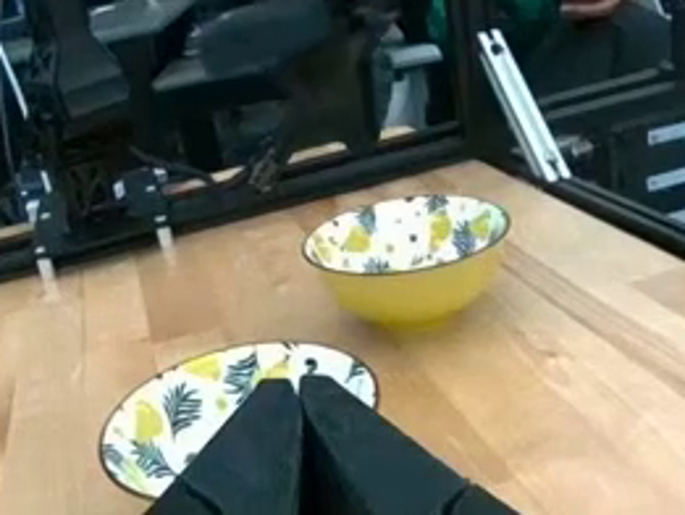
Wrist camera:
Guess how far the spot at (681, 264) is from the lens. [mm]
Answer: 554 mm
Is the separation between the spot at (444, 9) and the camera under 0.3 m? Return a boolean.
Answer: false
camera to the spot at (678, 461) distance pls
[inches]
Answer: 14.9 in
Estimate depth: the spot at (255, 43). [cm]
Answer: 45.6 cm
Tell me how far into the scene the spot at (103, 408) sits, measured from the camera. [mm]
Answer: 487 mm
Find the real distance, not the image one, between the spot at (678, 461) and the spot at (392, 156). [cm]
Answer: 49.0 cm
